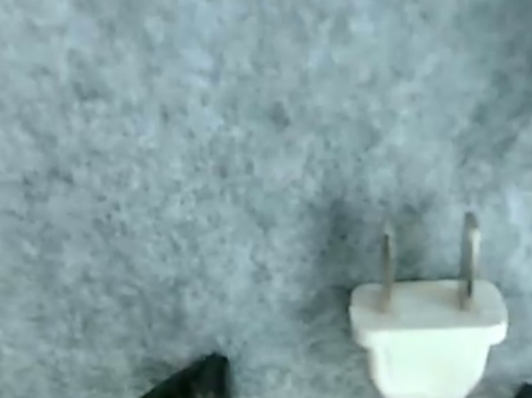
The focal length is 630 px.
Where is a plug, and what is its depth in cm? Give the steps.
Position in the image: (428, 333)
Opposite edges: (369, 369), (506, 323)
Size in the image = sqrt((506 - 369)**2 + (369 - 323)**2) = 145 px
True size ~ 2.4 cm
Distance = focal length * true size / size in the image = 630 * 2.4 / 145 = 10.4 cm
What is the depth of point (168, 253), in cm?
11.2
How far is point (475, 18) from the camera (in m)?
0.100
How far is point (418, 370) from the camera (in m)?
0.110
